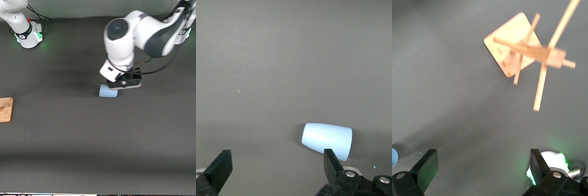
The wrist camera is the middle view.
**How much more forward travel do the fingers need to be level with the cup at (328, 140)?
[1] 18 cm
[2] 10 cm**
[1]

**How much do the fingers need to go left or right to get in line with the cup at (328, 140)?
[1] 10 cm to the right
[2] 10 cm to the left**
[1]

